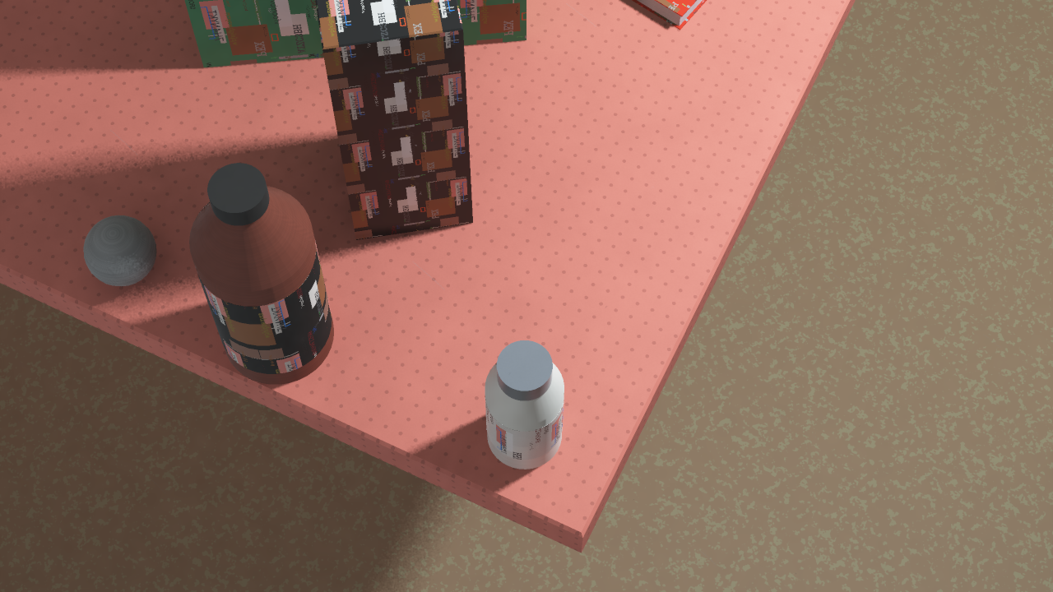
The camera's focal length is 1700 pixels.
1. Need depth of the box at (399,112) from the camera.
approximately 936 millimeters
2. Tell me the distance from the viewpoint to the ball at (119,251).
approximately 1002 millimeters
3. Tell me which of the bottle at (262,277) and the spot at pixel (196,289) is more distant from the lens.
the spot at pixel (196,289)
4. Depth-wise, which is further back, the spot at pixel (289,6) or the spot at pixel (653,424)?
the spot at pixel (653,424)
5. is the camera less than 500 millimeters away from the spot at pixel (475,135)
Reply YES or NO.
NO
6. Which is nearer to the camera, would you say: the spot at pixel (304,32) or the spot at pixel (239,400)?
the spot at pixel (304,32)
